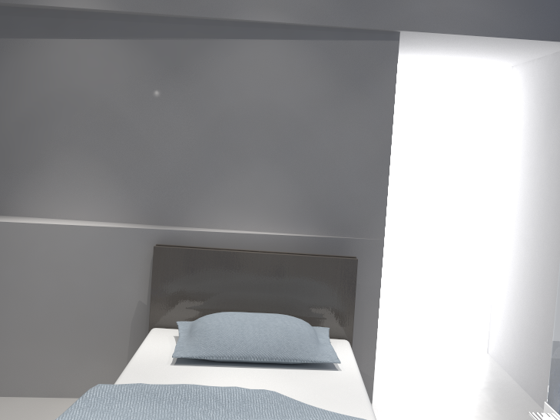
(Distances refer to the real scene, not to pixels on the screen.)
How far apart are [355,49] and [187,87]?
0.90m

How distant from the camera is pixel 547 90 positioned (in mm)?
3992

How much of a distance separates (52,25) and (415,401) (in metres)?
2.82

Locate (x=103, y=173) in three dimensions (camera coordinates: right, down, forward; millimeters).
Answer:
(-938, -192, 3613)

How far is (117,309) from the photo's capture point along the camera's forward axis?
3524 mm

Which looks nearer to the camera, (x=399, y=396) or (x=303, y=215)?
(x=303, y=215)

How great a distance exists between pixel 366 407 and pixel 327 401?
0.48 ft

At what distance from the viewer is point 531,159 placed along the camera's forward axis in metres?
4.19

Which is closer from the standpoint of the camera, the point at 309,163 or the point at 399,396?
the point at 309,163

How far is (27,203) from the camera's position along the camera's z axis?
3.63m

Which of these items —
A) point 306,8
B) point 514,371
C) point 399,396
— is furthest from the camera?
point 514,371

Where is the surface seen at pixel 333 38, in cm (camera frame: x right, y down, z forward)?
(28, -90, 354)

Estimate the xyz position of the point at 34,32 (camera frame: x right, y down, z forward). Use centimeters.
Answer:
(-128, -93, 354)

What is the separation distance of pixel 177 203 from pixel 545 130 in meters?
2.18

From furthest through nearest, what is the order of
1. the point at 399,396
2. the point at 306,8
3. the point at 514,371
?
the point at 514,371
the point at 399,396
the point at 306,8

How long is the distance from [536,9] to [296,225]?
5.53 ft

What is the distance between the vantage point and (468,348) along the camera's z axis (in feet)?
16.1

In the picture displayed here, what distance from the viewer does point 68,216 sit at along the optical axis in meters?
3.63

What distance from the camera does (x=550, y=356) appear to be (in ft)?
12.3

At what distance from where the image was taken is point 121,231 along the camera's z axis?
3484 millimetres

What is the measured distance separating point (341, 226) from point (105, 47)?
1.56m

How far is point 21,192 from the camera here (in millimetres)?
3622
